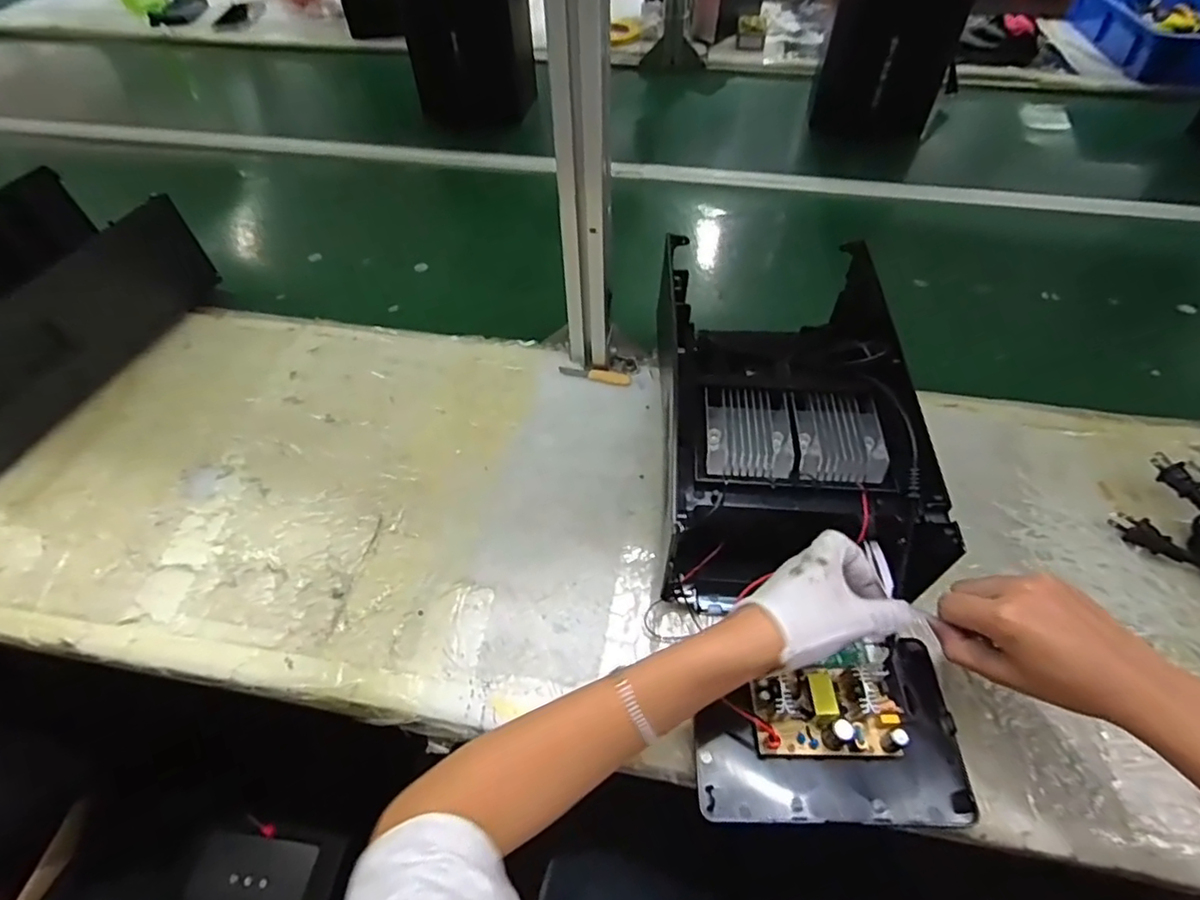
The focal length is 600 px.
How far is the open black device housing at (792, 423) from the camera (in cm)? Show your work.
Edge pixels: (685, 235), (685, 604)
Physical span ≈ 33.9 cm
Span in pixels = 604 − 235 = 369 px
Depth = focal length × physical span ÷ span in pixels = 600 × 33.9 ÷ 369 = 55.1 cm
